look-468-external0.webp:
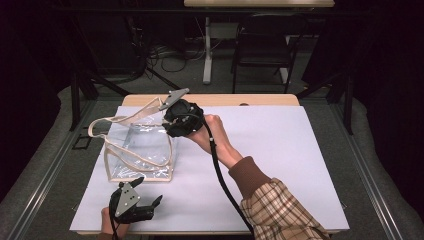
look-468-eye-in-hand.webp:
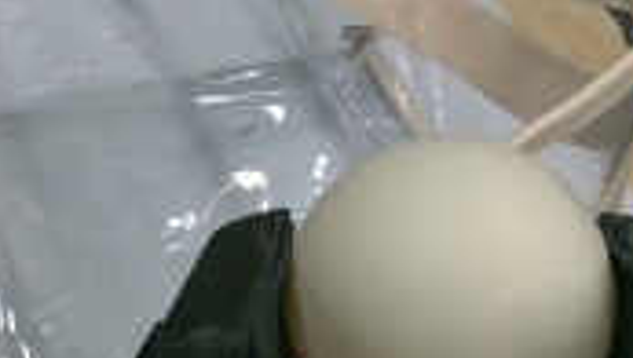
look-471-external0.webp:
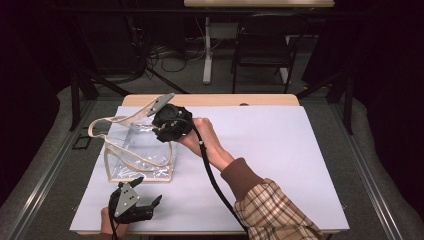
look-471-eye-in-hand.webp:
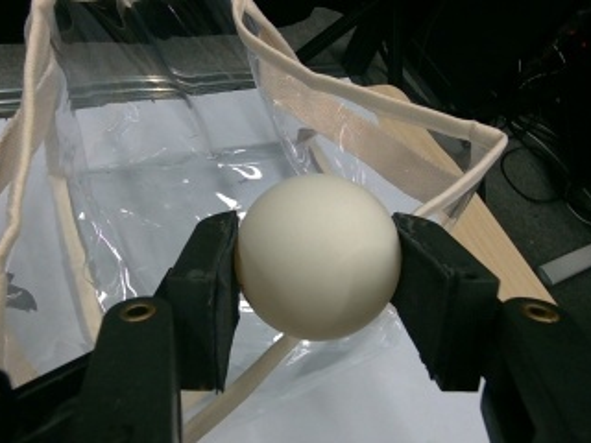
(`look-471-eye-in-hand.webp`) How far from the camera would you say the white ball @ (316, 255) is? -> 0.082 m.
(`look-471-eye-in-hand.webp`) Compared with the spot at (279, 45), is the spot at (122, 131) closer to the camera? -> Nope.
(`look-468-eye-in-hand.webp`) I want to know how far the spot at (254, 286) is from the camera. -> 0.082 m.
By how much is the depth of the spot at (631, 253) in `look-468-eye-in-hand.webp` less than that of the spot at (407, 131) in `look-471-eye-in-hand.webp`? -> 0.432 m.
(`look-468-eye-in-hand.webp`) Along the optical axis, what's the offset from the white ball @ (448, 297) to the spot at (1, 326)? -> 0.235 m.
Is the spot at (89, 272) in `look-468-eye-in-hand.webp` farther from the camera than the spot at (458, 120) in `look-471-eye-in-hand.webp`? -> Yep.
